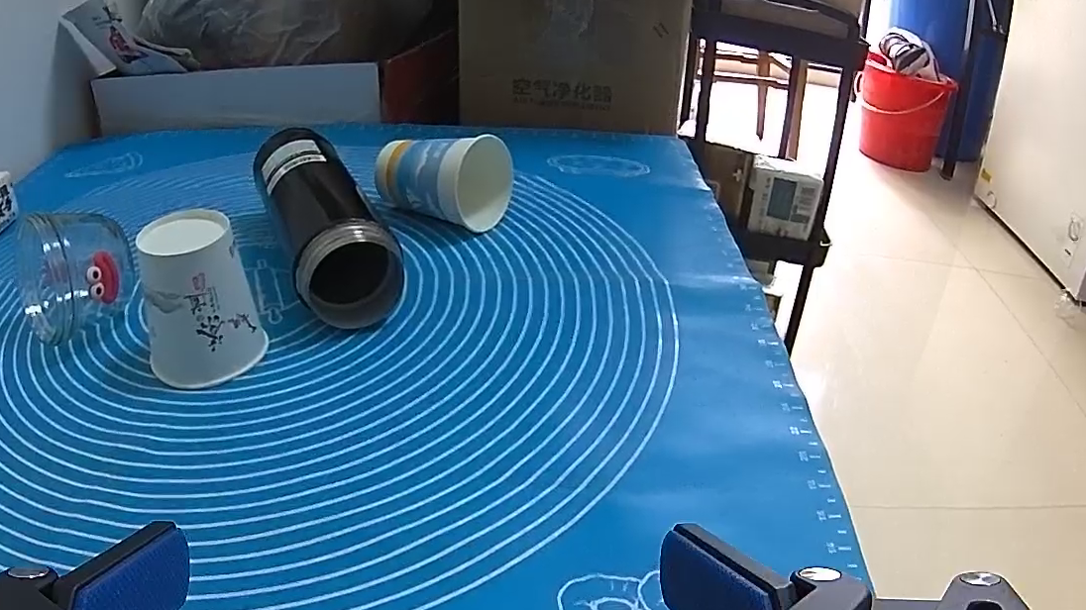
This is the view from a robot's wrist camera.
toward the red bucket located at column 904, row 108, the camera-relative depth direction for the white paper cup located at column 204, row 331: farther
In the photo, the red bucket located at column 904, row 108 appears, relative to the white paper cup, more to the right.
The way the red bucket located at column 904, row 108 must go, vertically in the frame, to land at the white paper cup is down.
